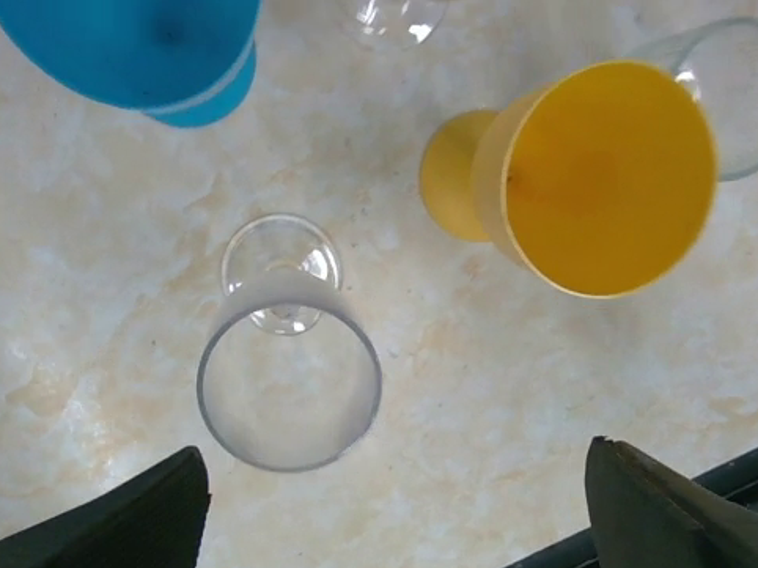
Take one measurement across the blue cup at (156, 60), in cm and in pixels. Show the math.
Real size ≈ 6.5 cm
Endpoints: (32, 60), (255, 60)
Size in the image = 255 - 32 = 223 px
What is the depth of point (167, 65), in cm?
22.4
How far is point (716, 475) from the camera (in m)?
0.492
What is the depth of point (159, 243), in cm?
37.7
